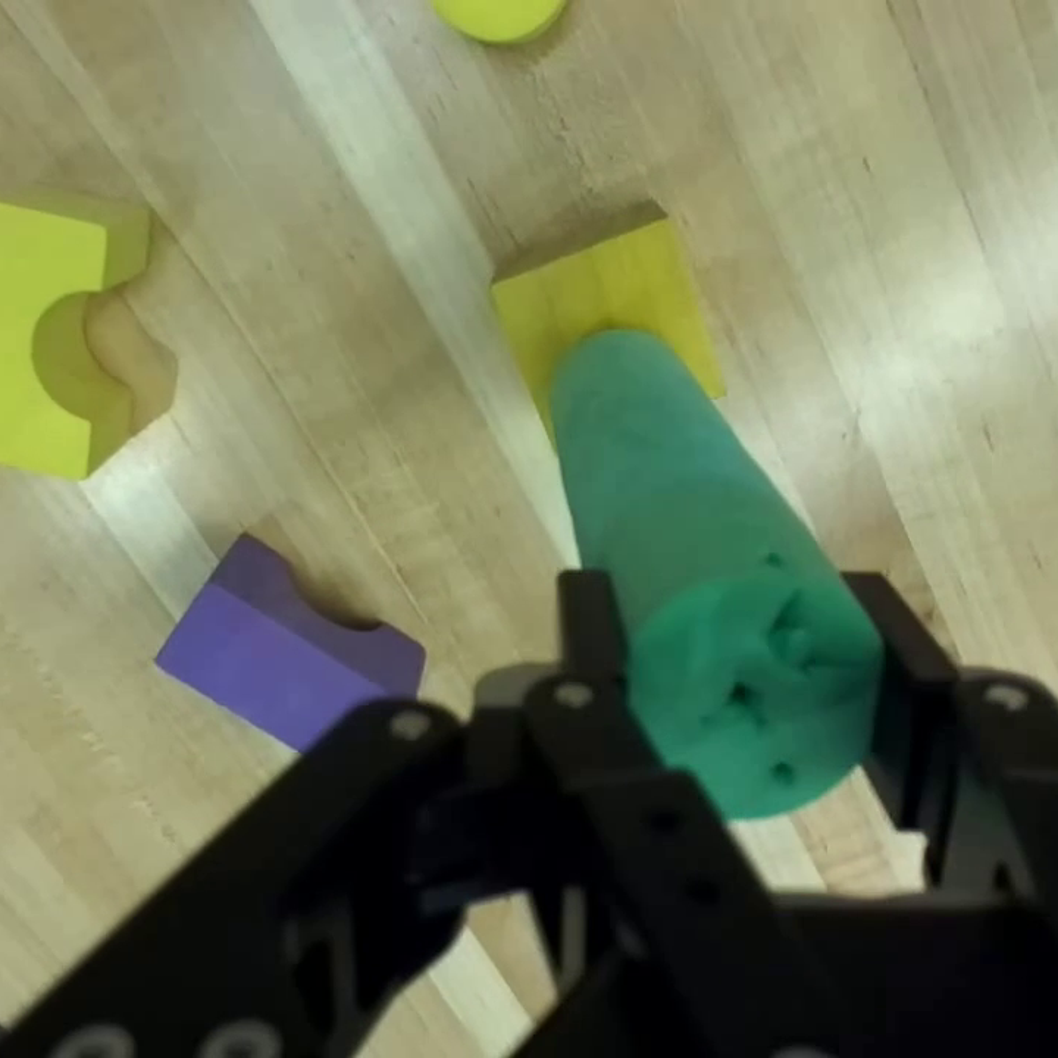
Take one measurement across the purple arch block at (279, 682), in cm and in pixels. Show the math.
Physical size ≈ 4.0 cm
Edges: (254, 723), (323, 616)
Apparent size = √((323 - 254)² + (723 - 616)²) = 127 px
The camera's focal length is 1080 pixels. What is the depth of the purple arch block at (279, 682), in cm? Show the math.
Distance = focal length · physical size / apparent size = 1080 · 4.0 / 127 = 34.0 cm
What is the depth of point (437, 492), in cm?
35.8
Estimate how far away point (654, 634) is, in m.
0.140
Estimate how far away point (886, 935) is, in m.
0.091
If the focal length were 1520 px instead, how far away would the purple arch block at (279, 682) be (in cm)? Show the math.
Distance = focal length · physical size / apparent size = 1520 · 4.0 / 127 = 47.9 cm
